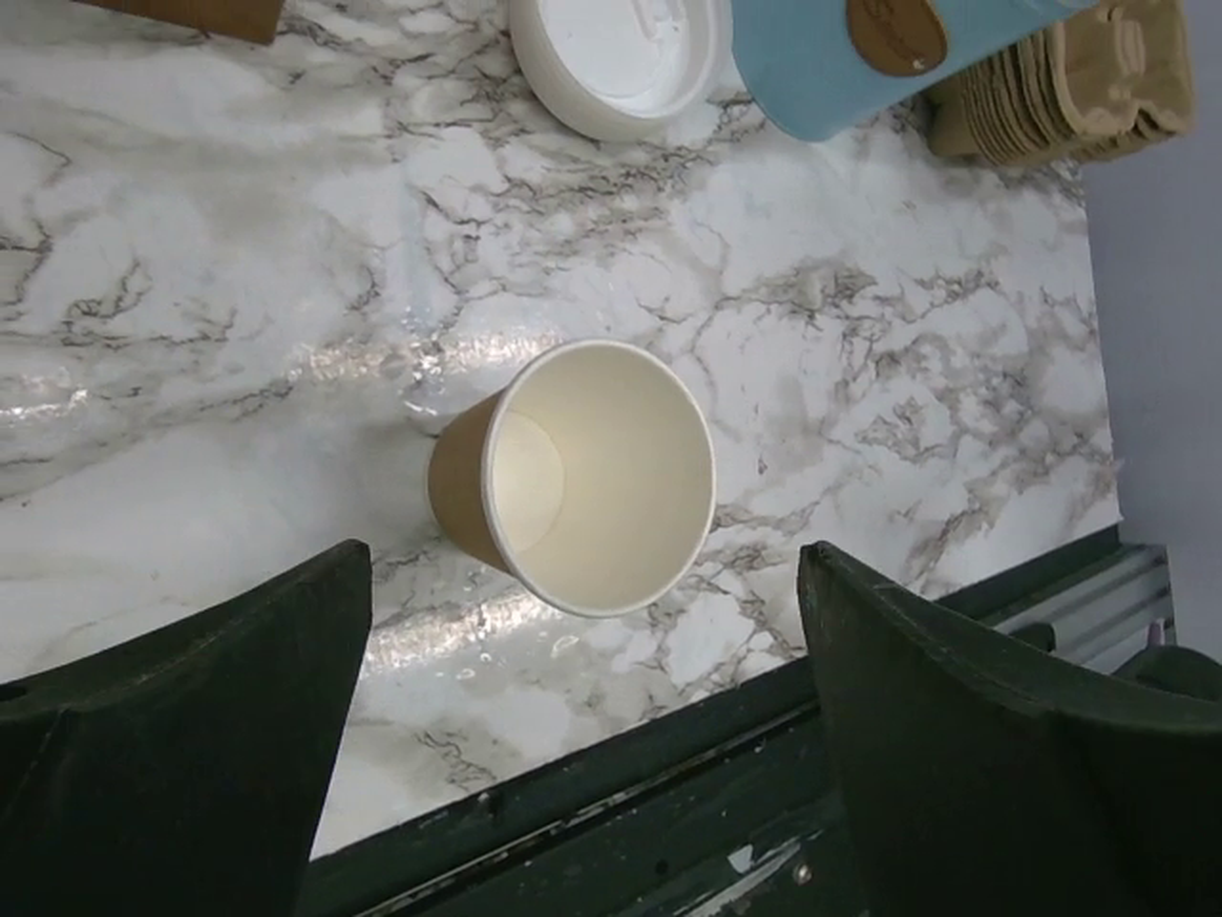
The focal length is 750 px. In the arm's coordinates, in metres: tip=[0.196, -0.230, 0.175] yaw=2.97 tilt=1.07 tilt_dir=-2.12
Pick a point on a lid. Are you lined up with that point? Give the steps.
Lid: at (617, 67)
Where the gripper would land, going straight down: (354, 545)
Error right in the picture ≈ 0.091 m
Error up in the picture ≈ 0.201 m
Picture right, in the arm's axes = (cos(yaw), sin(yaw)) = (cos(2.97), sin(2.97)) = (-0.985, 0.171)
Picture up, in the arm's axes = (-sin(yaw), cos(yaw)) = (-0.171, -0.985)
Move = error right × picture right + error up × picture up = 0.091 × (-0.985, 0.171) + 0.201 × (-0.171, -0.985) = (-0.124, -0.182) m
New position = tip + move = (0.196, -0.230) + (-0.124, -0.182) = (0.072, -0.412) m
Distance to move = √((-0.124)² + (-0.182)²) = 0.220 m
Lined up (within 0.02 m)? 0.220 ≥ 0.02, so no
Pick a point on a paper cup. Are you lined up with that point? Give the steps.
Paper cup: at (569, 482)
Where the gripper would land, going straight down: (354, 545)
Error right in the picture ≈ 0.088 m
Error up in the picture ≈ 0.026 m
Picture right, in the arm's axes = (cos(yaw), sin(yaw)) = (cos(2.97), sin(2.97)) = (-0.985, 0.171)
Picture up, in the arm's axes = (-sin(yaw), cos(yaw)) = (-0.171, -0.985)
Move = error right × picture right + error up × picture up = 0.088 × (-0.985, 0.171) + 0.026 × (-0.171, -0.985) = (-0.091, -0.011) m
New position = tip + move = (0.196, -0.230) + (-0.091, -0.011) = (0.105, -0.241) m
Distance to move = √((-0.091)² + (-0.011)²) = 0.092 m
Lined up (within 0.02 m)? 0.092 ≥ 0.02, so no
